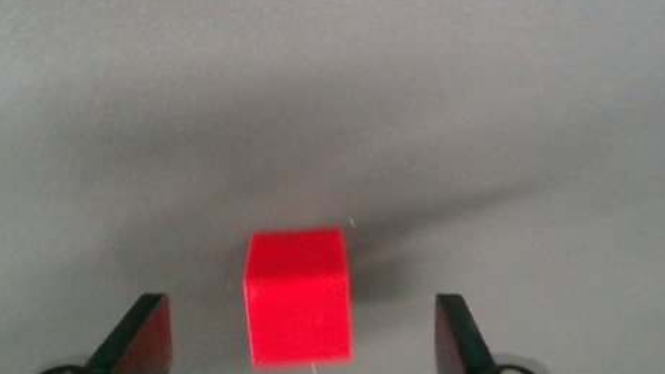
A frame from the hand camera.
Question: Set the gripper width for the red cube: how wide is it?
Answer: ~33 mm

